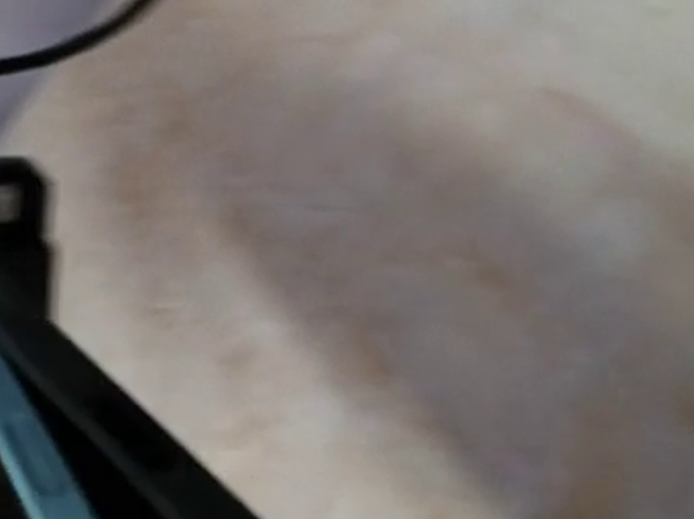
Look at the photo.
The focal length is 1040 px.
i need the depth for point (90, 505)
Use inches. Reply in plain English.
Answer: 5.3 inches or so.
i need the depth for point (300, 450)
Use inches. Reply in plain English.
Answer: 14.2 inches or so.
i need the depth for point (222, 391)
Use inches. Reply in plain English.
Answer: 16.0 inches or so.
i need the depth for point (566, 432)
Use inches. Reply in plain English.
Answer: 11.6 inches or so.
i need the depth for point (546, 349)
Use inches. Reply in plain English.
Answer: 12.4 inches or so.
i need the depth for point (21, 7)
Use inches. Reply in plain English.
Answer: 28.5 inches or so.
